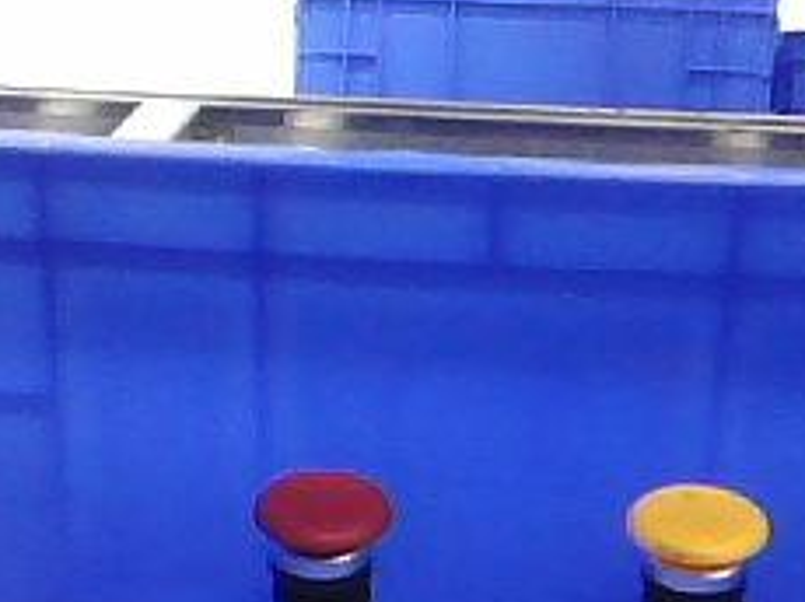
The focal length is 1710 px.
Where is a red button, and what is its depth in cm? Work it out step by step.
Location: (323, 516)
Edge pixels: (257, 512), (390, 512)
Size in pixels = 390 - 257 = 133 px
True size ≈ 3.6 cm
Depth = focal length * true size / size in pixels = 1710 * 3.6 / 133 = 46.3 cm
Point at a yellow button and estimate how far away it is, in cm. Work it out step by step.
Location: (698, 526)
Edge pixels: (628, 526), (768, 526)
Size in pixels = 768 - 628 = 140 px
True size ≈ 3.8 cm
Depth = focal length * true size / size in pixels = 1710 * 3.8 / 140 = 46.4 cm
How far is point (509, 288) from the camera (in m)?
0.496
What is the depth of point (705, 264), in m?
0.489
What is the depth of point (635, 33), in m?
1.419
